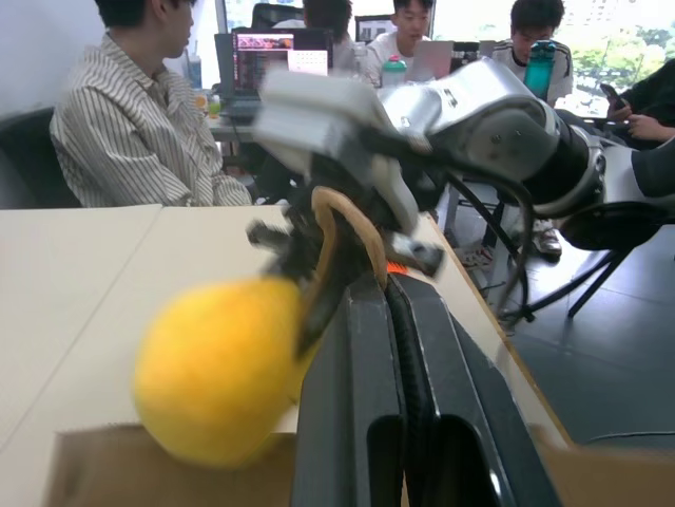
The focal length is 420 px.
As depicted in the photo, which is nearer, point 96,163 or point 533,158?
point 533,158

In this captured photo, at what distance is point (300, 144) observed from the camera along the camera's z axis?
14.6 cm

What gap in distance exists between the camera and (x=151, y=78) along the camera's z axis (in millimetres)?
899

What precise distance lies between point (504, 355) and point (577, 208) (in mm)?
148

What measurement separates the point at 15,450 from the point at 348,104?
33.8 cm

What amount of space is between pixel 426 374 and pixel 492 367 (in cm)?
1.2

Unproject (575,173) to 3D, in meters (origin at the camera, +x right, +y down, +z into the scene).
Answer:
(0.169, -0.057, 0.293)

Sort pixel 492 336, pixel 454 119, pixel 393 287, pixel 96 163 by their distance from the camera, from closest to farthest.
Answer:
pixel 393 287 < pixel 454 119 < pixel 492 336 < pixel 96 163

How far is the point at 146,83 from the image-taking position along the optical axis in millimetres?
886

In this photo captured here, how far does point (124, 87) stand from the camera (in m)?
0.845

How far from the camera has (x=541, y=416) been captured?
1.050 ft

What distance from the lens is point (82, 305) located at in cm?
45.0

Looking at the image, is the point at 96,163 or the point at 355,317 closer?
the point at 355,317

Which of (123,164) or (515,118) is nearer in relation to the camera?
(515,118)

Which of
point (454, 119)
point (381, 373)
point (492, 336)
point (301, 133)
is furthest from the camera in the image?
point (492, 336)

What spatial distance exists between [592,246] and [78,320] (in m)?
0.486

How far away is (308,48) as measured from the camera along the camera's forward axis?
1213 mm

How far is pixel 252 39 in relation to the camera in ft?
3.926

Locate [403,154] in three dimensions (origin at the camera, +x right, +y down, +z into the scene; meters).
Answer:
(0.027, -0.040, 0.167)

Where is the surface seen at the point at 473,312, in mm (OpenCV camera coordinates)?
(145, 61, 444)

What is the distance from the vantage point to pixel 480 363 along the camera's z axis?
6.6 centimetres

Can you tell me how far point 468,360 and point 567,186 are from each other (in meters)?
0.282

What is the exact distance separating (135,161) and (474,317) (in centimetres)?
73.7
